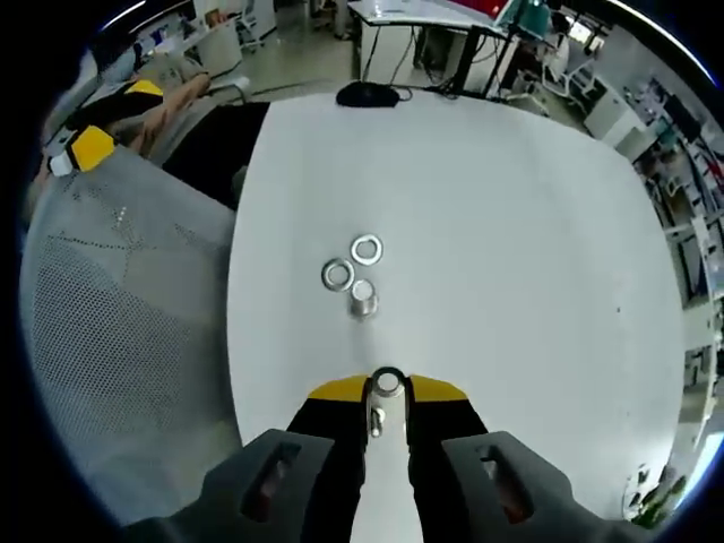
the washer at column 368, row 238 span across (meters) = 0.034
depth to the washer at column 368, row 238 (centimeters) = 27.3
